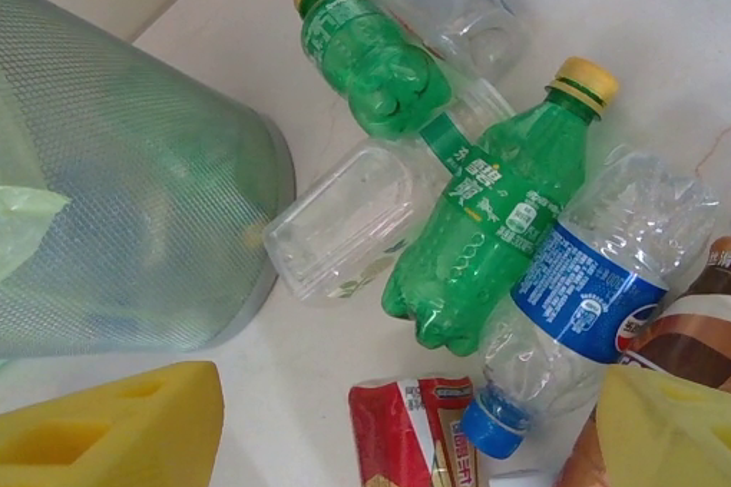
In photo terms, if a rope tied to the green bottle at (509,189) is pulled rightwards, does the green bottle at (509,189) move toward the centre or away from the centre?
Away from the centre

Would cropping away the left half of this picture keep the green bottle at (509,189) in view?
Yes

